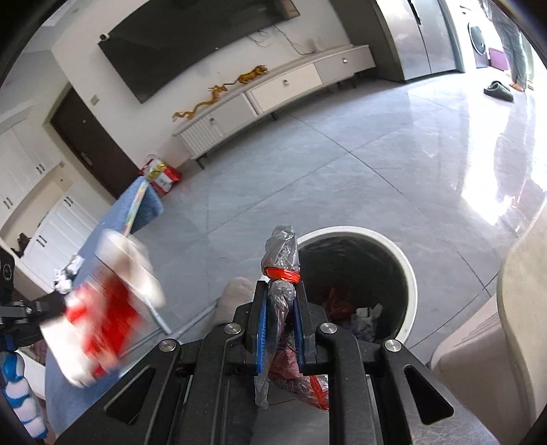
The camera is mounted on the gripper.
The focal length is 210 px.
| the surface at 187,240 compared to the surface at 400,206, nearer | The surface at 400,206 |
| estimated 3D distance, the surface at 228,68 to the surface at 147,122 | 0.86 m |
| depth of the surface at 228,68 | 1.33 m |
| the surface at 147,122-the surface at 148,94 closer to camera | The surface at 148,94 |
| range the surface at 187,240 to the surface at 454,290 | 1.15 m |
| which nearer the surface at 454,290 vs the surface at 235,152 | The surface at 454,290 |
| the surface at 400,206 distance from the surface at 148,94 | 1.95 m |
